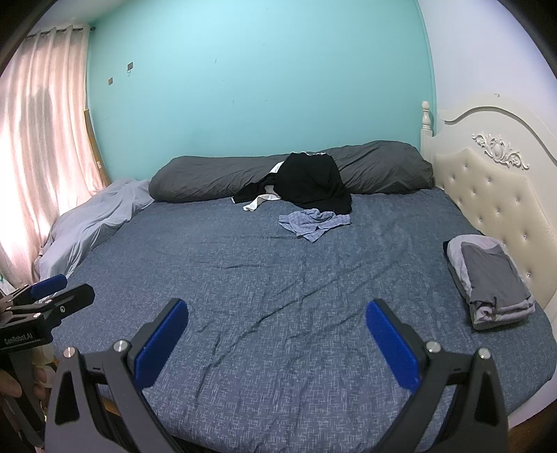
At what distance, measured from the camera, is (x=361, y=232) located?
32.44 inches

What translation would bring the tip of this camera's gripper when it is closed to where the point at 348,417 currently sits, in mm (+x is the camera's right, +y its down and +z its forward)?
(137, 304, 157)

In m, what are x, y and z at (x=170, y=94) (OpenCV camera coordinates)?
(-0.780, -1.071, 1.169)

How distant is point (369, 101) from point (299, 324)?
1336mm

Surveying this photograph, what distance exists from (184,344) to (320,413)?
0.373 meters

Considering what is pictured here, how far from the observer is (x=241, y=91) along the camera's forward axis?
1.148m

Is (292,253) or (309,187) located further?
(309,187)

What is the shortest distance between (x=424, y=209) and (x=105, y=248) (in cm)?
167.0

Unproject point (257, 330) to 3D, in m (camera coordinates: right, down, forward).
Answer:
(-0.049, 0.233, 0.517)

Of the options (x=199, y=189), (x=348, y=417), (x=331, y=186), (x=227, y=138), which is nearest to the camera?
(x=348, y=417)

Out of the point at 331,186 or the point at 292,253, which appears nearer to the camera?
the point at 292,253

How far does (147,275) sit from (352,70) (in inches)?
61.41

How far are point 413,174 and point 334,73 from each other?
2.571 feet

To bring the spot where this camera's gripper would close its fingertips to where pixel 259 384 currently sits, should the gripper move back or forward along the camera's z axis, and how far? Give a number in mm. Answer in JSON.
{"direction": "forward", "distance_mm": 252}

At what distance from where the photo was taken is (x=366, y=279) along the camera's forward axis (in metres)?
0.612

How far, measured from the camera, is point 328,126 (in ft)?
3.968

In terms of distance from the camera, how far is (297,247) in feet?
2.592

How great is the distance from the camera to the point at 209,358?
0.441m

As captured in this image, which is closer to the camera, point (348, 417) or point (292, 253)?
point (348, 417)

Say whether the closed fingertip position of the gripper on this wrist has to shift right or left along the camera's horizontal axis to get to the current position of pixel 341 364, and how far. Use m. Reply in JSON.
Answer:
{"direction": "right", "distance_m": 0.142}

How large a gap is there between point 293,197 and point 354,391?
93.0 cm

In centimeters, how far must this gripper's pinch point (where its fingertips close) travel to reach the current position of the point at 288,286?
51.1

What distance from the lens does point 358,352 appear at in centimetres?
42.0

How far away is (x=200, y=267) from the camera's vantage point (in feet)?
2.399

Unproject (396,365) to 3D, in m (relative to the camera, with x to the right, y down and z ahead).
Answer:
(0.054, 0.057, 0.074)

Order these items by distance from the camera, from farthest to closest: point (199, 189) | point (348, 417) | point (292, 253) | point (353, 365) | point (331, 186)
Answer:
1. point (199, 189)
2. point (331, 186)
3. point (292, 253)
4. point (353, 365)
5. point (348, 417)

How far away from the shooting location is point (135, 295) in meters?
0.619
